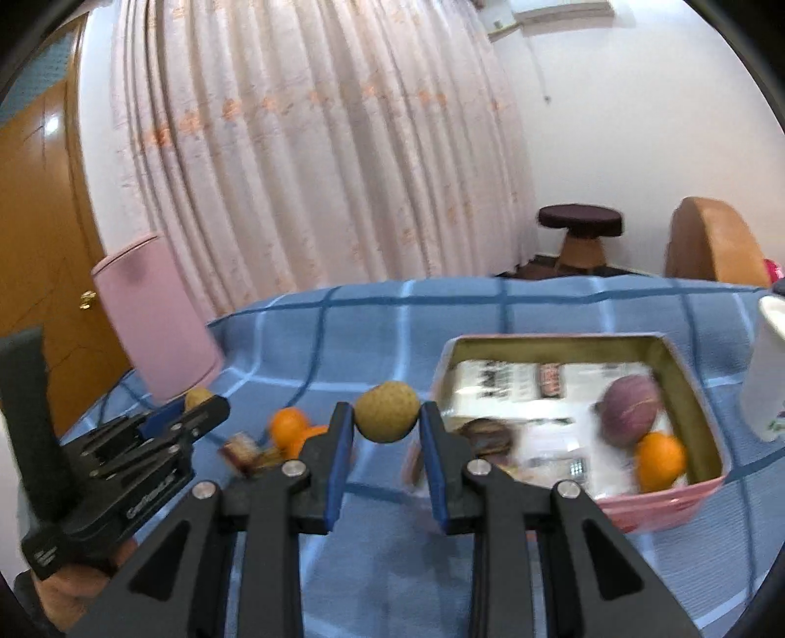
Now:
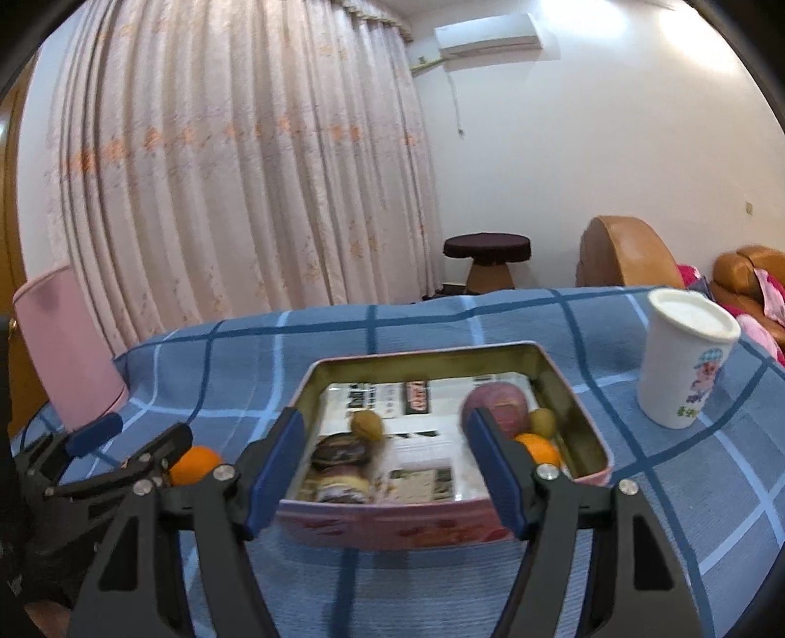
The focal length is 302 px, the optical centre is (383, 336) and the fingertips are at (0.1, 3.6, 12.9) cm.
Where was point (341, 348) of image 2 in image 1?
[473, 324]
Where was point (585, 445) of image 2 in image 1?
[699, 448]
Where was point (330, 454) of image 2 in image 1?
[480, 442]
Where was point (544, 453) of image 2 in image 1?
[673, 453]
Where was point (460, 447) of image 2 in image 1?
[595, 438]
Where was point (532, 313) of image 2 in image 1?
[655, 303]
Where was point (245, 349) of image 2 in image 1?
[364, 319]
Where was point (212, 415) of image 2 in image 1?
[326, 388]
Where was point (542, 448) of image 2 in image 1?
[670, 448]
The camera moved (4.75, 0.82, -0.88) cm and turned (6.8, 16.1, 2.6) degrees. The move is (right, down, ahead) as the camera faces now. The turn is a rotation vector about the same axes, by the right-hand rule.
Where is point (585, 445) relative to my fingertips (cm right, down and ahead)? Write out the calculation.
Match in image 1: (699, 448)
Lens distortion: too large to triangulate
Estimated depth ≈ 14.4 cm
Right of the camera ≈ 12.3 cm
Down from the camera ≈ 6.7 cm
Offset = (right, down, depth) − fingertips = (12.3, 6.7, 14.4) − (0.1, 3.6, 12.9) = (12.2, 3.1, 1.5) cm
Between the fingers? no
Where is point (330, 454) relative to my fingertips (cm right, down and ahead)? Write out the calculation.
Match in image 1: (480, 442)
Lens distortion: too large to triangulate
Estimated depth ≈ 18.4 cm
Right of the camera ≈ -3.4 cm
Down from the camera ≈ 7.7 cm
Offset = (right, down, depth) − fingertips = (-3.4, 7.7, 18.4) − (0.1, 3.6, 12.9) = (-3.5, 4.1, 5.5) cm
Between the fingers? no
